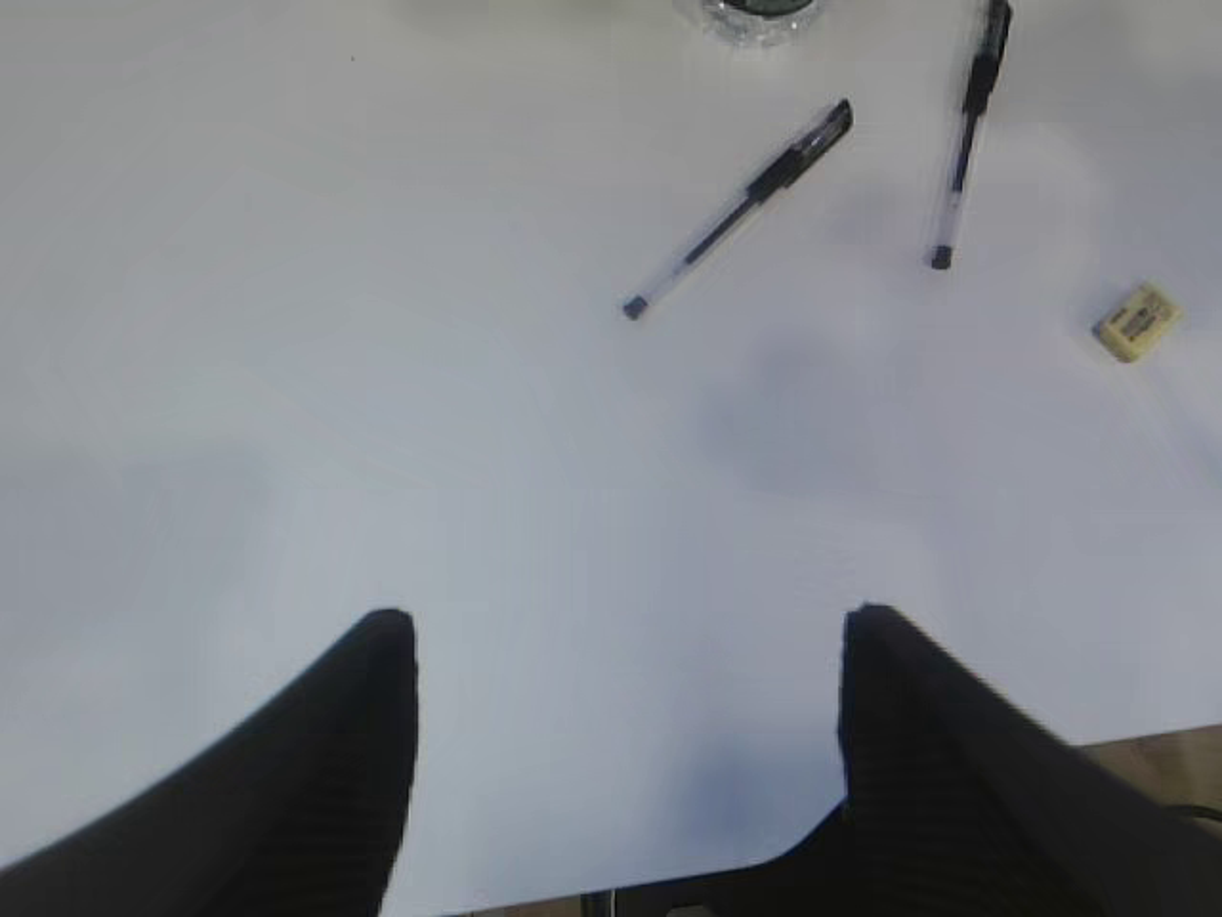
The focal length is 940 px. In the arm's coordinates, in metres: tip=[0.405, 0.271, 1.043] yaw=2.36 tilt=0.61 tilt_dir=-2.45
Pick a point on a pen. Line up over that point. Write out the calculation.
Pen: pixel (821, 138)
Spot straight below the gripper: (569, 657)
Gap right in the picture ≈ 0.112 m
Gap up in the picture ≈ 0.238 m
Picture right, in the arm's axes = (cos(yaw), sin(yaw)) = (cos(2.36), sin(2.36)) = (-0.710, 0.704)
Picture up, in the arm's axes = (-sin(yaw), cos(yaw)) = (-0.704, -0.710)
Move = gap right × picture right + gap up × picture up = 0.112 × (-0.710, 0.704) + 0.238 × (-0.704, -0.710) = (-0.247, -0.090) m
Goal = tip + move = (0.405, 0.271) + (-0.247, -0.090) = (0.158, 0.181) m
Length of the move = √((-0.247)² + (-0.090)²) = 0.263 m
Lined up already (within 0.02 m)? 0.263 ≥ 0.02, so no
